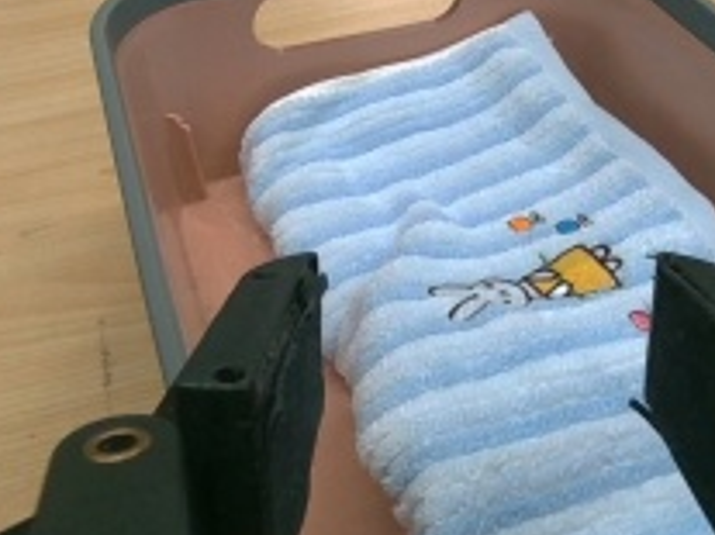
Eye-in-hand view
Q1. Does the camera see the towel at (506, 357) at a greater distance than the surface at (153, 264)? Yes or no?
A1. Yes.

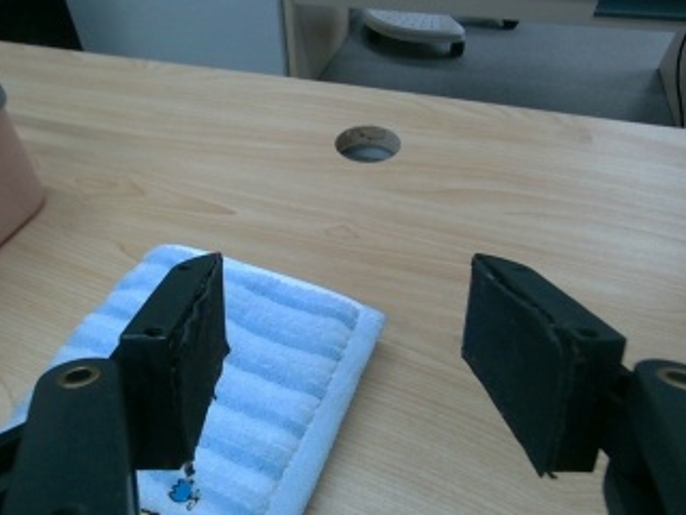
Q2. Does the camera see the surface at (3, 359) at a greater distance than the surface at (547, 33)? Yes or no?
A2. No.

